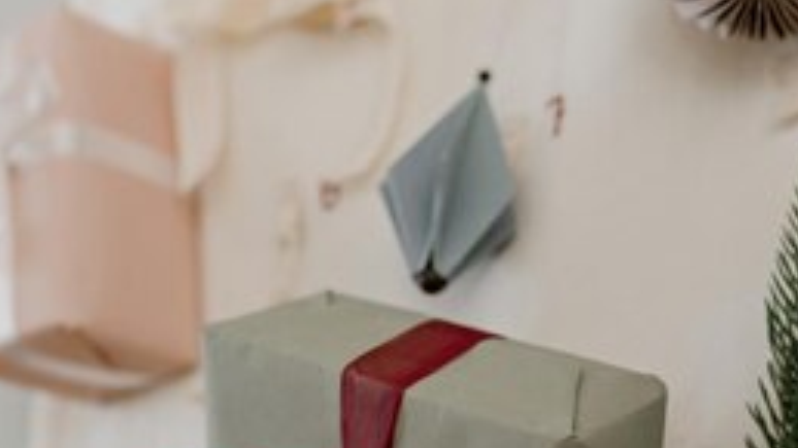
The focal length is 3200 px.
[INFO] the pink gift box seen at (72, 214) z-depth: 0.743 meters
